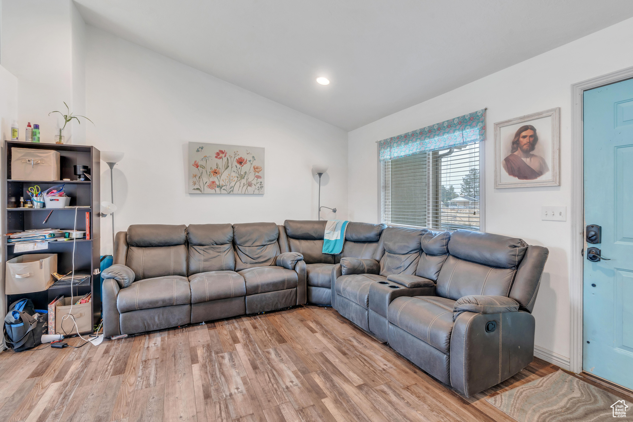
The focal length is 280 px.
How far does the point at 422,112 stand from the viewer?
3434mm

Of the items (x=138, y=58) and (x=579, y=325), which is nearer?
(x=579, y=325)

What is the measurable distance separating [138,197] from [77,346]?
172 centimetres

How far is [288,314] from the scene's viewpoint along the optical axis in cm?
321

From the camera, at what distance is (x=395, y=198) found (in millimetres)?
3953

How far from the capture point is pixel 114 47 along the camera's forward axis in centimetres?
342

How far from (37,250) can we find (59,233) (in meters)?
0.21

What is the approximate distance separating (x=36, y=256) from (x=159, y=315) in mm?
1278

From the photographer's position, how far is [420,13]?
212cm

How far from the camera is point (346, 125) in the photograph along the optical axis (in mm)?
4621

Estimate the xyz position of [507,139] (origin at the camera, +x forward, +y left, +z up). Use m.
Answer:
(2.55, -1.71, 0.64)

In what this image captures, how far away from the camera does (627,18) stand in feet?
6.09

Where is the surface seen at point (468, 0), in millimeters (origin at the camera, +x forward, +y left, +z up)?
(1914, -1019, 1415)

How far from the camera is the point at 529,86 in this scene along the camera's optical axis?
2.39 meters

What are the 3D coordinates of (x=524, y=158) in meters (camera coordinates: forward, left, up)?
(2.41, -1.77, 0.44)

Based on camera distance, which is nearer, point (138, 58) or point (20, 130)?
point (20, 130)

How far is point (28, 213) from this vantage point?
8.97ft

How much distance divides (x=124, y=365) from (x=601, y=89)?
404 cm

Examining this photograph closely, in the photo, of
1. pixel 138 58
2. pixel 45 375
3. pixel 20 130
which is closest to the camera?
pixel 45 375

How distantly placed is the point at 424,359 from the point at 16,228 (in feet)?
12.1

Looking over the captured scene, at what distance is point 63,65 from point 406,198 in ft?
13.2

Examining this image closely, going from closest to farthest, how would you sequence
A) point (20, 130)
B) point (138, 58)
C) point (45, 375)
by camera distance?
point (45, 375)
point (20, 130)
point (138, 58)

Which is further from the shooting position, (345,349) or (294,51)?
(294,51)
